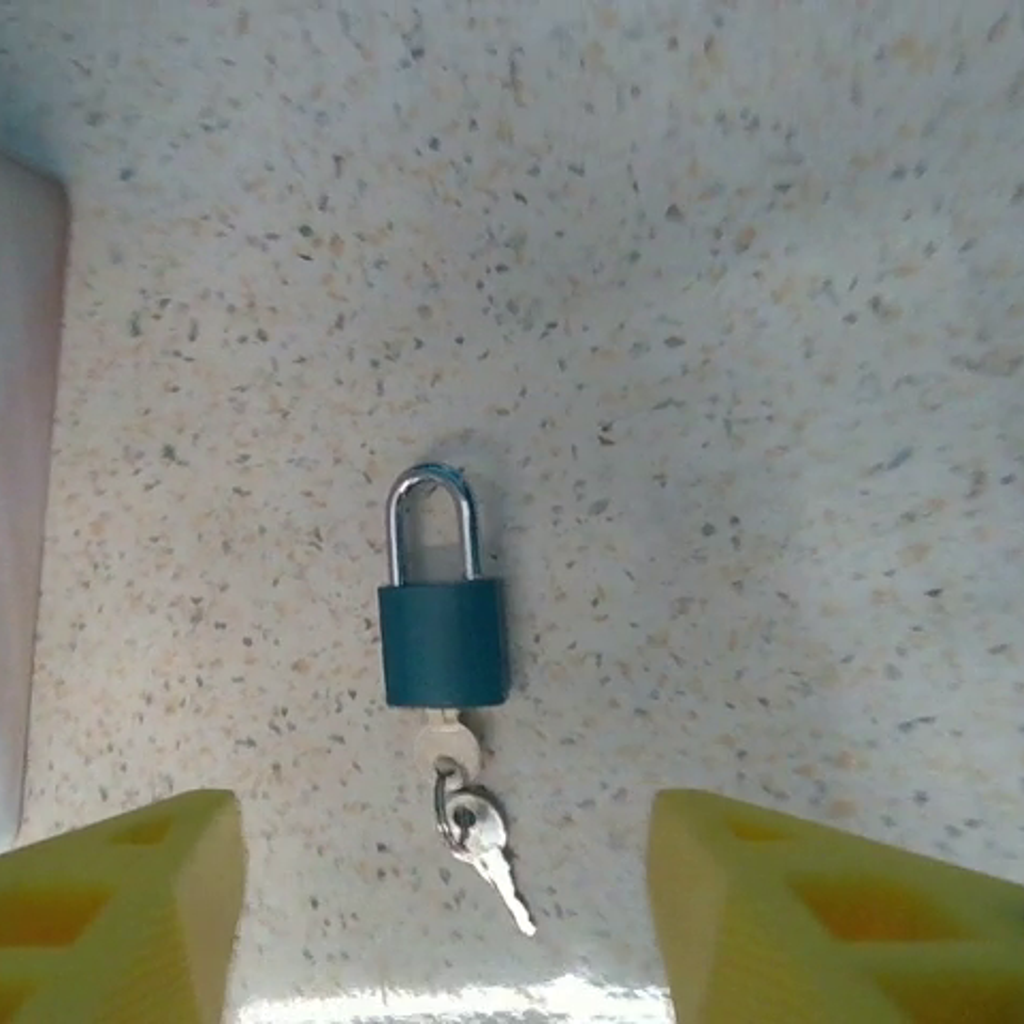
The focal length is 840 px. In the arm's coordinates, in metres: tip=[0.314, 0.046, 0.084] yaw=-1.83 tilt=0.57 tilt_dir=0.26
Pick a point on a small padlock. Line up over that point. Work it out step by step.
Small padlock: at (444, 636)
Where the gripper would land: (560, 706)
Gap right in the image ≈ -0.019 m
Gap up in the image ≈ 0.015 m
Image right, in the arm's axes = (cos(yaw), sin(yaw)) = (cos(-1.83), sin(-1.83)) = (-0.256, -0.967)
Image up, in the arm's axes = (-sin(yaw), cos(yaw)) = (0.967, -0.256)
Move = gap right × image right + gap up × image up = -0.019 × (-0.256, -0.967) + 0.015 × (0.967, -0.256) = (0.019, 0.015) m
New position = tip + move = (0.314, 0.046) + (0.019, 0.015) = (0.333, 0.061) m
Length of the move = √(0.019² + 0.015²) = 0.024 m
Already lined up (within 0.02 m)? 0.024 ≥ 0.02, so no
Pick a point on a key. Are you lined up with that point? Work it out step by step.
Key: at (453, 747)
Where the gripper would land: (560, 706)
Gap right in the image ≈ -0.022 m
Gap up in the image ≈ -0.009 m
Image right, in the arm's axes = (cos(yaw), sin(yaw)) = (cos(-1.83), sin(-1.83)) = (-0.256, -0.967)
Image up, in the arm's axes = (-sin(yaw), cos(yaw)) = (0.967, -0.256)
Move = gap right × image right + gap up × image up = -0.022 × (-0.256, -0.967) + (-0.009) × (0.967, -0.256) = (-0.003, 0.024) m
New position = tip + move = (0.314, 0.046) + (-0.003, 0.024) = (0.311, 0.070) m
Length of the move = √((-0.003)² + 0.024²) = 0.024 m
Lined up (within 0.02 m)? 0.024 ≥ 0.02, so no
